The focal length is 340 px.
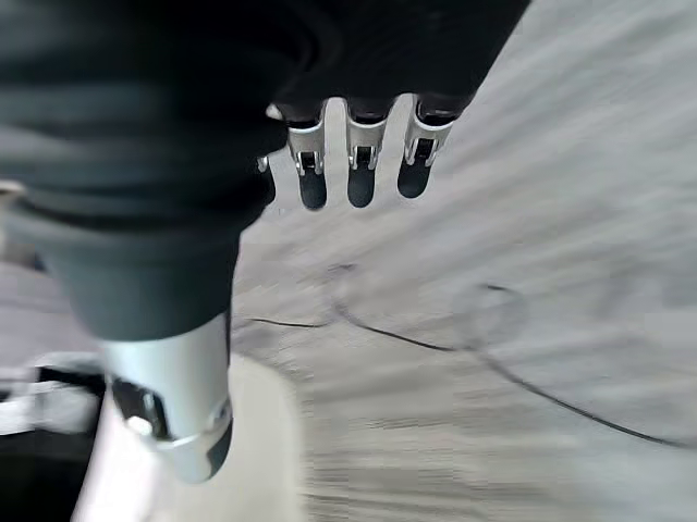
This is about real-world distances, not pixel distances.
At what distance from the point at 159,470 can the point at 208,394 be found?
29.12 inches

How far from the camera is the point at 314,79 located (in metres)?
0.08

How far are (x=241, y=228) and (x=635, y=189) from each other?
69.9 centimetres

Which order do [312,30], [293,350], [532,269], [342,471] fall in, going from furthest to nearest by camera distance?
[293,350]
[342,471]
[532,269]
[312,30]

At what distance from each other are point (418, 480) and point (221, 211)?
2.469 feet

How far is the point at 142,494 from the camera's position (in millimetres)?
626

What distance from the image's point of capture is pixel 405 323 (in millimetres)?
764

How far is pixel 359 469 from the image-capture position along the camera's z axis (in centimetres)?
75.8

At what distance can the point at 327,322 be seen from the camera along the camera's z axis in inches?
37.00

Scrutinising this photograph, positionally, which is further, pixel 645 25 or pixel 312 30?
pixel 645 25

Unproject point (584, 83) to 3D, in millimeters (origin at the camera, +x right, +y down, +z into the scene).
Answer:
(458, -354, 624)

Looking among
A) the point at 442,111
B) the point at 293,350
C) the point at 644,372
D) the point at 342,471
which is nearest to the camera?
the point at 442,111

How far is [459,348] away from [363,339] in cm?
24.0

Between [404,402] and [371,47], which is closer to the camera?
[371,47]

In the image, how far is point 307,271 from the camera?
1060mm

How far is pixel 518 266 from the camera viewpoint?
628mm

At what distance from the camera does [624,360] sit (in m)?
0.50

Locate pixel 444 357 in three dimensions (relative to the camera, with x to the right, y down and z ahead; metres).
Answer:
(0.224, 0.158, 0.685)

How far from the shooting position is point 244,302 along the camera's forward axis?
4.202 ft

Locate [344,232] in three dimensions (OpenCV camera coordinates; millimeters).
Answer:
(36, -131, 983)

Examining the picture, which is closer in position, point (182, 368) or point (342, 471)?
point (182, 368)

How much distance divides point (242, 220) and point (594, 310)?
25.40 inches

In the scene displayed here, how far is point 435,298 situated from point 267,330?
2.006 feet
